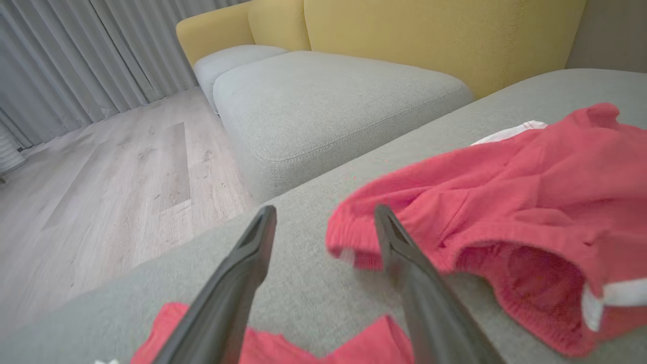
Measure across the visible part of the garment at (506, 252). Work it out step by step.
Real size ≈ 14.2 cm
Opposite edges: (472, 145), (533, 333)
Size in pixels = sqrt((533 - 472)^2 + (333 - 145)^2) = 198 px
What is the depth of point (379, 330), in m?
0.140
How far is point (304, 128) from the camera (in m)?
0.504
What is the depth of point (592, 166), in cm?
16.6
